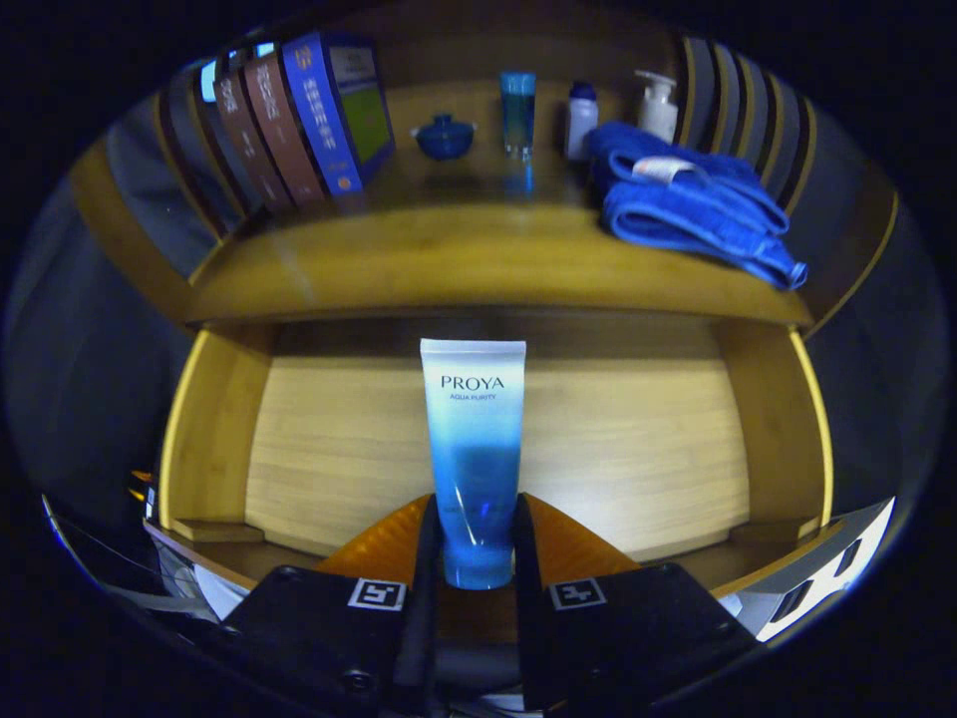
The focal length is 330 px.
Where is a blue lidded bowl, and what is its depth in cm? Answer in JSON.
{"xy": [445, 137], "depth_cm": 25.7}
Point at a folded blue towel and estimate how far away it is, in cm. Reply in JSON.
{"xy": [692, 204], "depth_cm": 16.0}
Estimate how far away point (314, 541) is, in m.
0.24
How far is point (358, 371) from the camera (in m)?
0.31
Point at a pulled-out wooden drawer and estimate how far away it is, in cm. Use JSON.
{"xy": [333, 449], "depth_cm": 27.3}
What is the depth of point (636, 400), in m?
0.27
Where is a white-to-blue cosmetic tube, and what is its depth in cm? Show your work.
Pixel: (474, 439)
Edge pixels: (432, 464), (520, 466)
Apparent span = √((520 - 432)² + (466 - 464)²) = 88 px
Physical span ≈ 3.6 cm
Distance = focal length × physical span / apparent span = 330 × 3.6 / 88 = 13.5 cm
